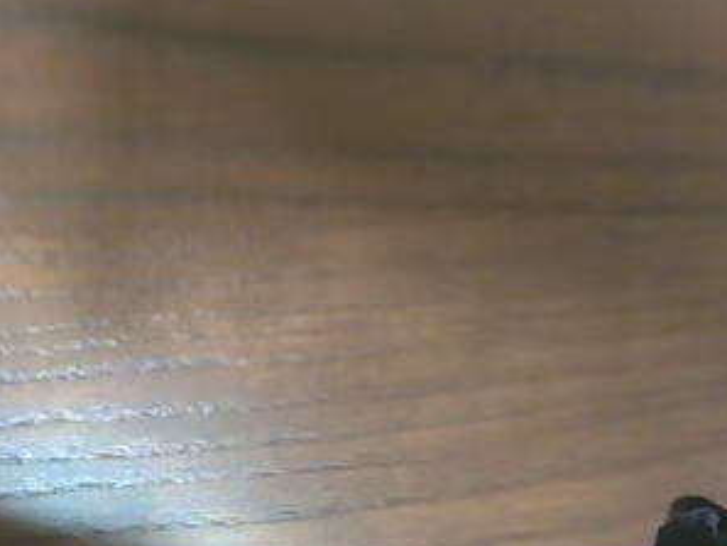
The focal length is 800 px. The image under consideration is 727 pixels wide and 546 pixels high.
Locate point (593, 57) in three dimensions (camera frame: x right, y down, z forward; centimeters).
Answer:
(4.7, -4.4, 17.0)

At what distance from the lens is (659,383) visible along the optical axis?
17.7cm

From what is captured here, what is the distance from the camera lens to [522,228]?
0.557ft

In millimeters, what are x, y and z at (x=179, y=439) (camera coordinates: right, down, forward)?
(-38, 34, 160)

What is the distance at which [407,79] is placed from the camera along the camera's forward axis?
0.536 feet

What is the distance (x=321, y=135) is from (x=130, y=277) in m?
0.05

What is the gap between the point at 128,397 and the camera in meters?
0.16

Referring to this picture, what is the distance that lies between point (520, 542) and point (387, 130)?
91 millimetres

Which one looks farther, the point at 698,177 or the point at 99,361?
the point at 698,177

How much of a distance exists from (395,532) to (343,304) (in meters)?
0.05

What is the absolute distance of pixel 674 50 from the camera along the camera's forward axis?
0.567 feet

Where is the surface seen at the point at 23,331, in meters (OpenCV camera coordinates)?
(-0.068, 0.012, 0.152)

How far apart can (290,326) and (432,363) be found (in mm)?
31

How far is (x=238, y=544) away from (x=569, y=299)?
86mm

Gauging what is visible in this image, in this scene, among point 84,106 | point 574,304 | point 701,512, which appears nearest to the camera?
point 701,512

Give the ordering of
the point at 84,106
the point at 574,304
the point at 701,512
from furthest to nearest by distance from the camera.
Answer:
the point at 574,304, the point at 84,106, the point at 701,512

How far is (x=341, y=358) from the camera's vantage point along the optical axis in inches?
6.47

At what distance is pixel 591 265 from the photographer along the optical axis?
0.17 meters

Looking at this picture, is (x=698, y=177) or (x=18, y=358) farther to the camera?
(x=698, y=177)

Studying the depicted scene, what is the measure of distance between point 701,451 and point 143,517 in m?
0.12

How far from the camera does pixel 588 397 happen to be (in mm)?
174

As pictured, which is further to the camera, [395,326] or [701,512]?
[395,326]

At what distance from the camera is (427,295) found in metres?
0.17
